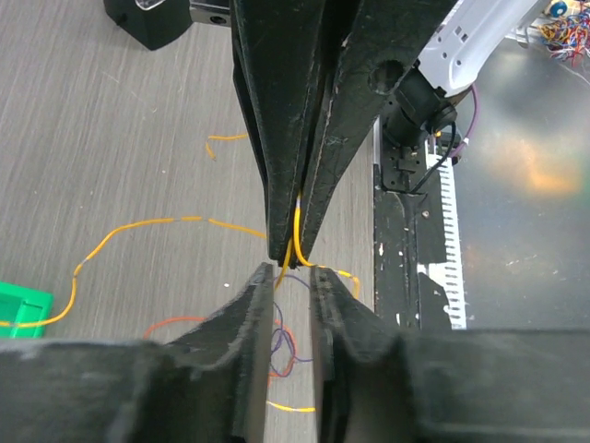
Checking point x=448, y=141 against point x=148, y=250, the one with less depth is point x=148, y=250.
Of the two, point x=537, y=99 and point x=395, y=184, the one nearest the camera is point x=395, y=184.
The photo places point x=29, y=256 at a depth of 0.469 metres.
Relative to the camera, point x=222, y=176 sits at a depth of 0.545 metres.
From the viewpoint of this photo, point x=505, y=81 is 0.697 metres away.
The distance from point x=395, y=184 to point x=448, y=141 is 0.130 metres.
